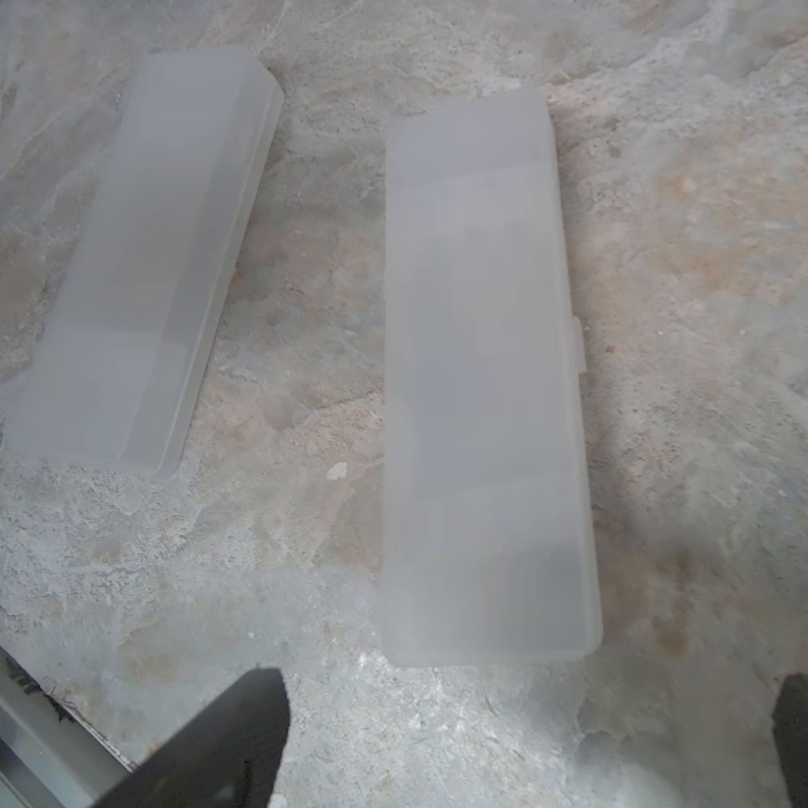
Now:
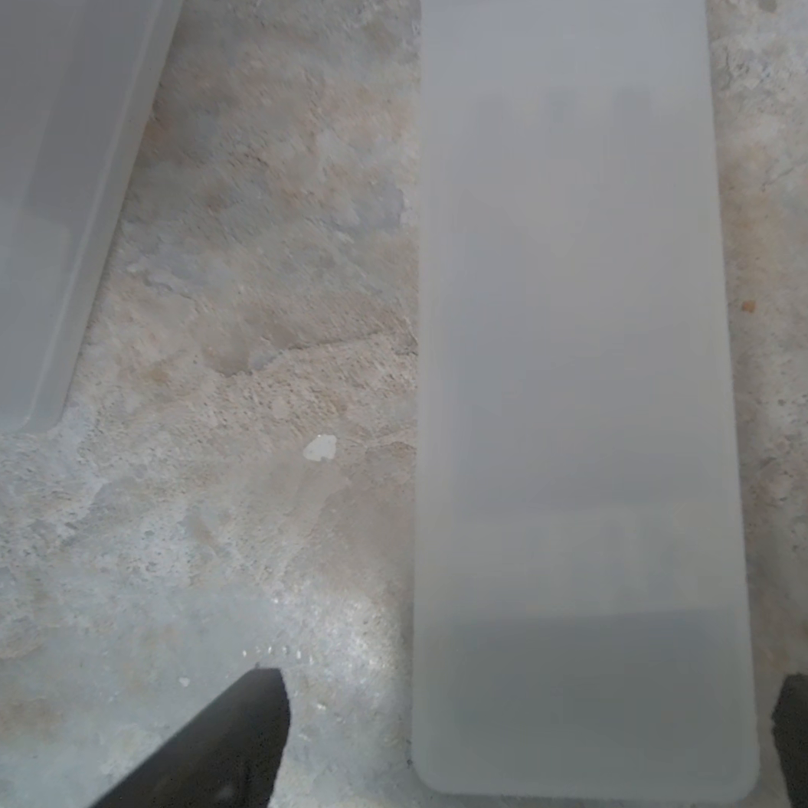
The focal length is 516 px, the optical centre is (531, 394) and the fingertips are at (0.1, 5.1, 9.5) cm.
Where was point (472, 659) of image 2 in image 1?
[425, 593]
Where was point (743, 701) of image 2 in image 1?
[584, 592]
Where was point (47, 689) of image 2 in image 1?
[166, 646]
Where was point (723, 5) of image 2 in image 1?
[586, 157]
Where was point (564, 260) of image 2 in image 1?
[481, 332]
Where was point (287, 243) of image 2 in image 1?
[316, 341]
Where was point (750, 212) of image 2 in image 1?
[609, 287]
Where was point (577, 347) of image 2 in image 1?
[490, 386]
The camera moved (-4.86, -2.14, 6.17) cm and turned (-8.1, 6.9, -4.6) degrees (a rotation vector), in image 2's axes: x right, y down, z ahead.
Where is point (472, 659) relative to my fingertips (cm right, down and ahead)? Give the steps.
Same point in image 1: (425, 593)
Lens distortion: small
With the camera's turn undone = (425, 593) rotated by (8.1, -6.9, 4.6) degrees = (351, 507)
Parallax in y = 507 - 659 = -152 px
Pixels from centre = 507 - 394 = 113 px
Depth = (focal length * move down - pixels from centre * move ahead) / parallax = (516 * (-2.14) - 113 * 6.17) / (-152) = (-1104.24 - 697.21) / (-152) = -1801.45 / (-152) = 11.9 cm
Right of the camera ~ -1.3 cm
Down from the camera ~ 5.7 cm
From the fingertips = (right, down, depth) - fingertips = (-1.3, 5.7, 11.9) - (0.1, 5.1, 9.5) = (-1.4, 0.6, 2.4) cm
Between the fingers? no
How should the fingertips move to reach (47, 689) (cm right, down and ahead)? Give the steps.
Same point in image 1: (166, 646)
Lens distortion: small
With the camera's turn undone = (166, 646) rotated by (8.1, -6.9, 4.6) degrees = (71, 548)
Parallax in y = 548 - 689 = -141 px
Pixels from centre = 548 - 394 = 154 px
Depth = (focal length * move down - pixels from centre * move ahead) / parallax = (516 * (-2.14) - 154 * 6.17) / (-141) = (-1104.24 - 950.18) / (-141) = -2054.42 / (-141) = 14.6 cm
Right of the camera ~ -13.7 cm
Down from the camera ~ 7.8 cm
From the fingertips = (right, down, depth) - fingertips = (-13.7, 7.8, 14.6) - (0.1, 5.1, 9.5) = (-13.8, 2.7, 5.1) cm
Between the fingers? no
